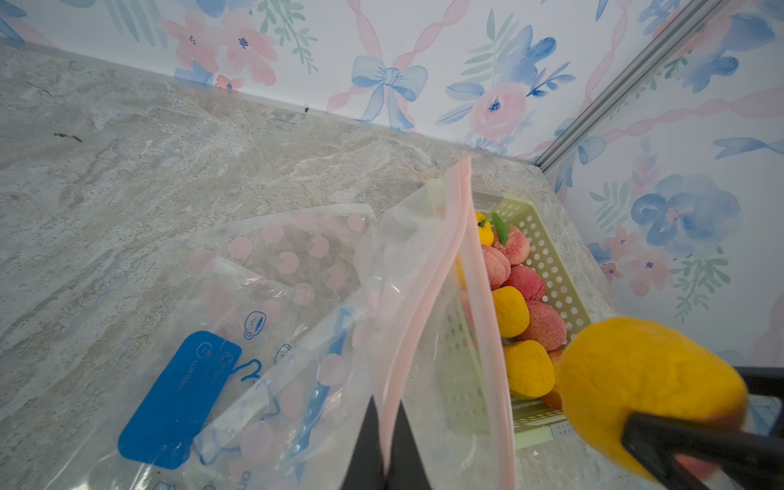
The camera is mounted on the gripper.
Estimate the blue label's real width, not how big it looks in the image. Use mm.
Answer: Somewhere near 48 mm.
